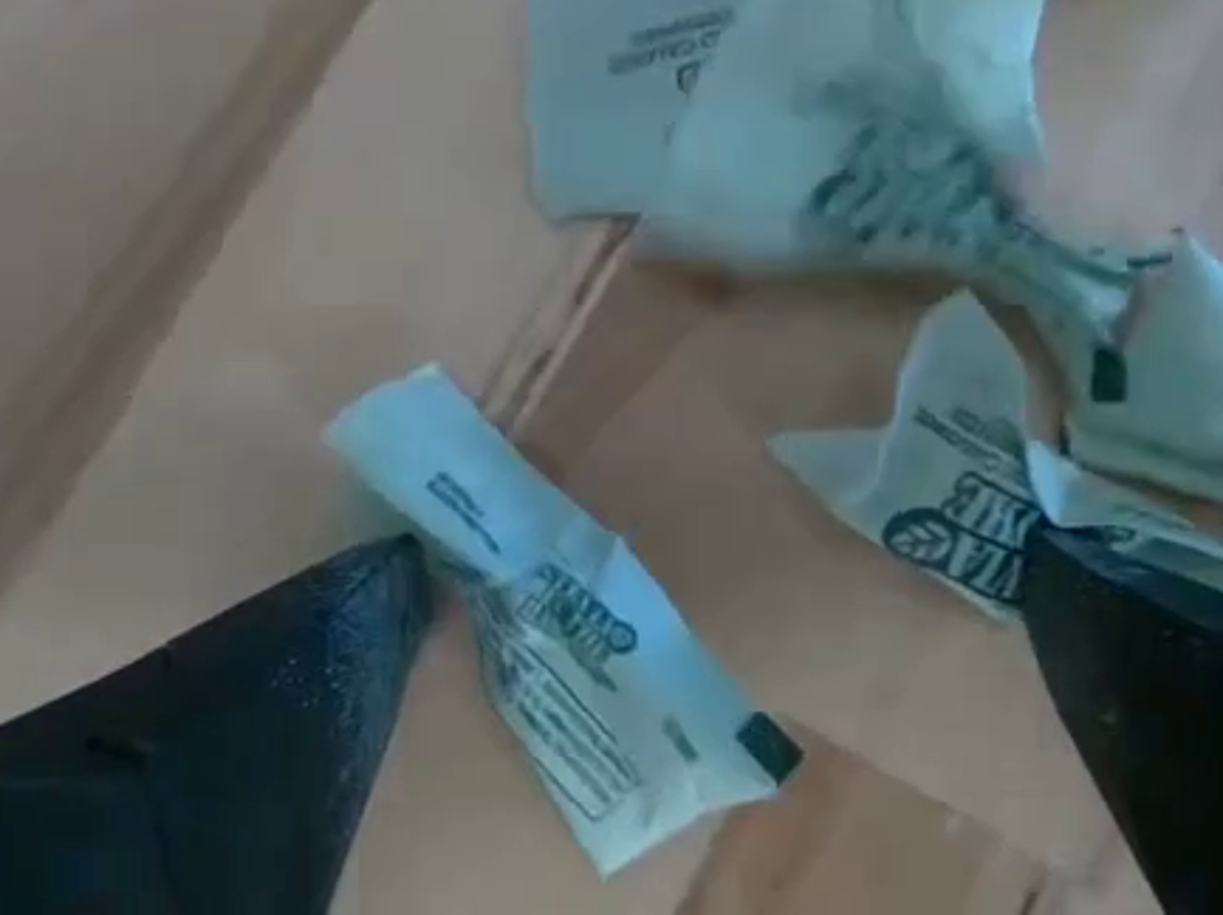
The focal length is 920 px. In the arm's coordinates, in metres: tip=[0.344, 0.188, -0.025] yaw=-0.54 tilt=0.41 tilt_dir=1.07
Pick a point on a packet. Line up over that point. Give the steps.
Packet: at (594, 732)
Where the gripper would land: (734, 564)
Gap right in the image ≈ -0.015 m
Gap up in the image ≈ -0.014 m
Image right, in the arm's axes = (cos(yaw), sin(yaw)) = (cos(-0.54), sin(-0.54)) = (0.858, -0.514)
Image up, in the arm's axes = (-sin(yaw), cos(yaw)) = (0.514, 0.858)
Move = gap right · image right + gap up · image up = -0.015 · (0.858, -0.514) + (-0.014) · (0.514, 0.858) = (-0.020, -0.004) m
Target = tip + move = (0.344, 0.188) + (-0.020, -0.004) = (0.324, 0.184) m
Distance to move = √((-0.020)² + (-0.004)²) = 0.02040 m
Lined up before moving (within 0.02 m)? 0.02040 ≥ 0.02, so no
